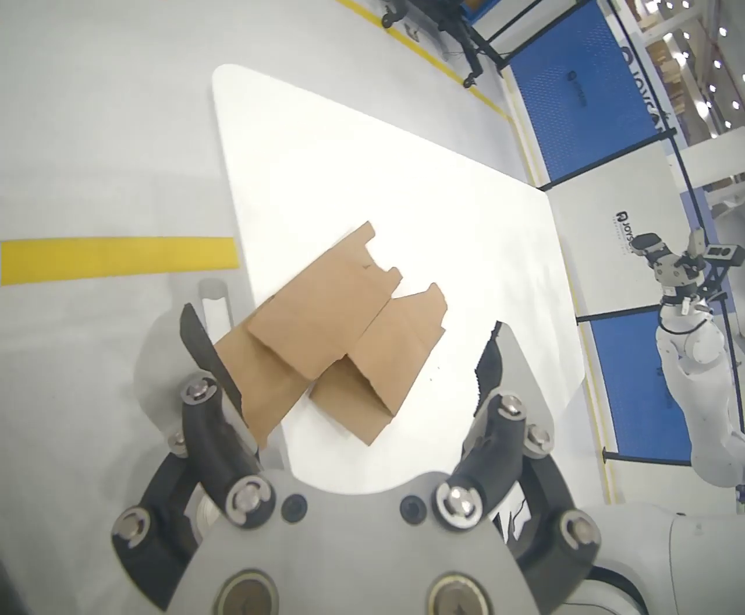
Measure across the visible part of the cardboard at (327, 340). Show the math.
Physical span ≈ 15.2 cm
Edge pixels: (283, 287), (391, 418)
Span in pixels = sqrt((391 - 283)^2 + (418 - 287)^2) = 170 px
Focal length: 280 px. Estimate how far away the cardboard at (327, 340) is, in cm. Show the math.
Depth = focal length * physical span / span in pixels = 280 * 15.2 / 170 = 25.0 cm
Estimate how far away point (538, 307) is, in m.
0.65
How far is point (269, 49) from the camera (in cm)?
104.3
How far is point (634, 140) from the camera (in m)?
2.27
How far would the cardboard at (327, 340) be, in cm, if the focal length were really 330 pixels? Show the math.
Depth = focal length * physical span / span in pixels = 330 * 15.2 / 170 = 29.5 cm
